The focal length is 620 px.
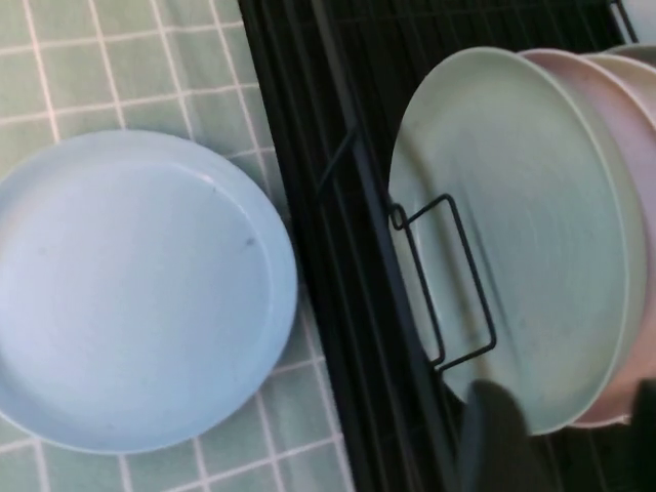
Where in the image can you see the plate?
(513, 235)

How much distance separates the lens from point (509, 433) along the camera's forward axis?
9.2cm

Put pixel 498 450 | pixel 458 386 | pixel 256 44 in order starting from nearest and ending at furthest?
pixel 498 450 < pixel 458 386 < pixel 256 44

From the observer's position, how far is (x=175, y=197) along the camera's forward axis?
0.40 m

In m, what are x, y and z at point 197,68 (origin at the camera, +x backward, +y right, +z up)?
(-0.447, -0.088, 0.133)

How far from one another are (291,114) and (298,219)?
0.07m

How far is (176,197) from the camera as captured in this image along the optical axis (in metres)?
0.40

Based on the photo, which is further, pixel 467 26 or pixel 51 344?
pixel 467 26

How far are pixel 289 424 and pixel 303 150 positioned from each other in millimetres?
180

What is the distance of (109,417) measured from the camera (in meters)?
0.35

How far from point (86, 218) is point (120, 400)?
0.11m

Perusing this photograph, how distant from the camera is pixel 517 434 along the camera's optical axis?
0.09m

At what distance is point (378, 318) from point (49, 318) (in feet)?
0.64

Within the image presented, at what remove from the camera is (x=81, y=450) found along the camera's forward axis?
1.111ft

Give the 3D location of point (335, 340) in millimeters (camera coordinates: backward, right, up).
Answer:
(-393, 10, -56)

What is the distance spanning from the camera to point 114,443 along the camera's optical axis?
0.34m

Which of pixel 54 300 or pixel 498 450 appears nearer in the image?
pixel 498 450

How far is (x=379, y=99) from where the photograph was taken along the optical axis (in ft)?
1.46
